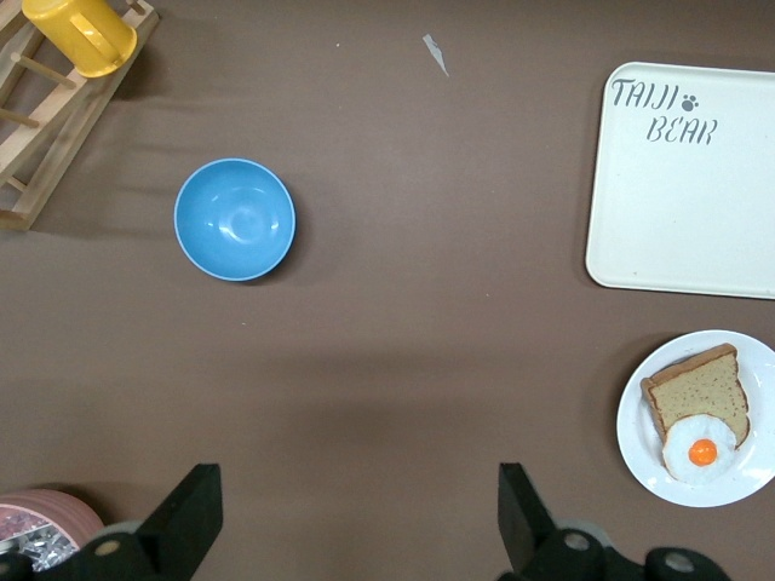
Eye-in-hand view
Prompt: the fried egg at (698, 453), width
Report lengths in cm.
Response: around 8.7 centimetres

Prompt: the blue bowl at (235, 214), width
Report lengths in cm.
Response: around 13.4 centimetres

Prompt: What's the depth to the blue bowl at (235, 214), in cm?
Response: around 56.4 centimetres

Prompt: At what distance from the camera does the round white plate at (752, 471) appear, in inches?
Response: around 22.4 inches

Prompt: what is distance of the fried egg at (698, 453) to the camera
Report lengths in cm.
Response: around 55.7 centimetres

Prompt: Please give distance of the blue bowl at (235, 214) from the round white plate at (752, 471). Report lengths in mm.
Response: around 702 millimetres

